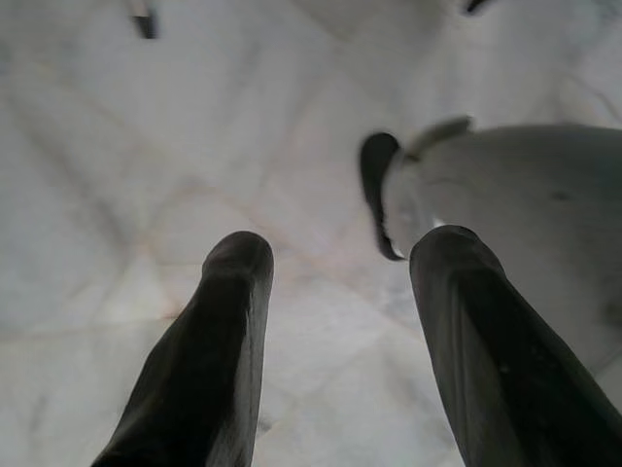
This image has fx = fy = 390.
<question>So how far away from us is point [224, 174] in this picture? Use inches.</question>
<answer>About 23.0in.</answer>
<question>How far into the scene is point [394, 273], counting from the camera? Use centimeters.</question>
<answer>About 60.9cm.</answer>
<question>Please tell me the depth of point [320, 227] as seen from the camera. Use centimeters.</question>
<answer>Maybe 59.7cm.</answer>
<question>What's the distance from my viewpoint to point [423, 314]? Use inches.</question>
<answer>Roughly 3.8in from the viewpoint.</answer>
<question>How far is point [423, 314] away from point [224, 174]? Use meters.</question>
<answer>Roughly 0.525m.</answer>
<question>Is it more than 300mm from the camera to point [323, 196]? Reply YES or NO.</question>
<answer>YES.</answer>
